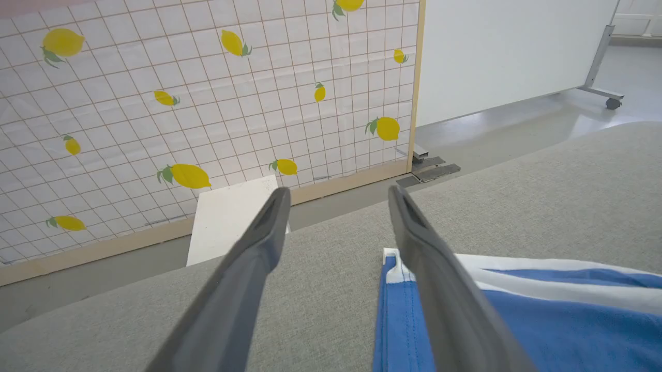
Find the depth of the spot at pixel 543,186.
Roughly 29.1 centimeters from the viewpoint.
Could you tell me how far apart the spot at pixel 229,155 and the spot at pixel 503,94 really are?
Around 115.4 centimeters, point to point.
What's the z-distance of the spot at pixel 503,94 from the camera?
Somewhere near 109.6 centimeters.
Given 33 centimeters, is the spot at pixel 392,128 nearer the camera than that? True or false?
false
